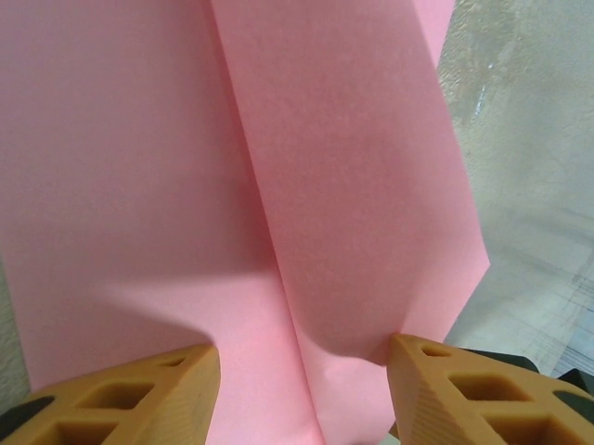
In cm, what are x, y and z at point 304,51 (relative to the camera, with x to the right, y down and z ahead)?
(0.2, -3.3, 6.9)

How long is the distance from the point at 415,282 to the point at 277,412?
2.48 inches

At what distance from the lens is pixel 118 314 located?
0.236 ft

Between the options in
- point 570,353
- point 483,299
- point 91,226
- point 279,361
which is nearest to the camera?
point 91,226

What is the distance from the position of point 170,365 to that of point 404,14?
0.088 m

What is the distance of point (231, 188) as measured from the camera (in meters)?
0.077

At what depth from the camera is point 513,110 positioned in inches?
5.62

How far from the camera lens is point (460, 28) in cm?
10.3

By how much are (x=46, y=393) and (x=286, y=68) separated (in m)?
0.076

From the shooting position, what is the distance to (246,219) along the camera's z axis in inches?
3.22

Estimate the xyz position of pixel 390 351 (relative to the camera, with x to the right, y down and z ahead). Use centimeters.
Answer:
(2.4, 3.3, 9.1)

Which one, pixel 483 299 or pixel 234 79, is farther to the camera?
pixel 483 299

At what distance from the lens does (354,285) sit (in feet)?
0.290

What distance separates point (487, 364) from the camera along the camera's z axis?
7.3 centimetres

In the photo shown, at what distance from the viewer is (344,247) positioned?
85 mm

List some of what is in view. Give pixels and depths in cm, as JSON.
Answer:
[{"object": "paper", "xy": [140, 185], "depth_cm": 6.5}]

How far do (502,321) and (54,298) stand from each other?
0.280 m
